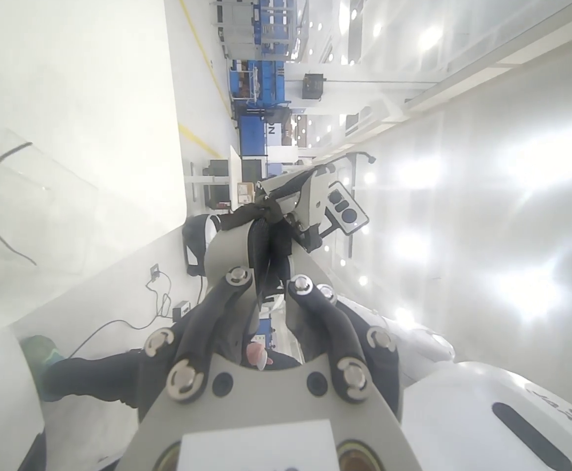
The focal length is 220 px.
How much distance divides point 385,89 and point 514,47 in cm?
232.1

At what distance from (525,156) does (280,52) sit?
15.749 ft

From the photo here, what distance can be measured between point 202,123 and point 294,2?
11.506 ft

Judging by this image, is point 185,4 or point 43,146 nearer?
point 43,146

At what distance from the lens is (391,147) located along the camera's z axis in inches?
204.22

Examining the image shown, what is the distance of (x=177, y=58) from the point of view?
7.232 feet

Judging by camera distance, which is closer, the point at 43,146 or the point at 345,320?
the point at 345,320

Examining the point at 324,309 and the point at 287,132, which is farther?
the point at 287,132

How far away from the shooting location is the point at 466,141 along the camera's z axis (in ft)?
12.497

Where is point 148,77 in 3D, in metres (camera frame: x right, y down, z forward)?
(-0.272, -0.314, 0.410)

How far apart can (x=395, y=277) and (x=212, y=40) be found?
18.992ft

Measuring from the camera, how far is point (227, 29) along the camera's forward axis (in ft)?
13.199

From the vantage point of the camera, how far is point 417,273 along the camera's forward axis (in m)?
4.524

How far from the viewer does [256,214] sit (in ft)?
0.397

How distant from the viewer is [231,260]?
10.8 centimetres

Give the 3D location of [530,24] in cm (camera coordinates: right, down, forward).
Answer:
(327.3, -284.7, 300.0)

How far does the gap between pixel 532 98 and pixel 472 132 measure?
718mm

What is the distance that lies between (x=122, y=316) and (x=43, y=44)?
4.916 ft

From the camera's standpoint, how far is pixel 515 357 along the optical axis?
10.657ft

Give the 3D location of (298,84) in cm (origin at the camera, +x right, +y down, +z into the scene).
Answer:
(27.4, -365.3, 517.9)

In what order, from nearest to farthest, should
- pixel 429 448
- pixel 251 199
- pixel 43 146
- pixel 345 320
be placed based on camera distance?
pixel 345 320 < pixel 43 146 < pixel 429 448 < pixel 251 199

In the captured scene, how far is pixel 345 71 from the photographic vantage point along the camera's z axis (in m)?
5.057

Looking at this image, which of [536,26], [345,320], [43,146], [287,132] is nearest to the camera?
[345,320]
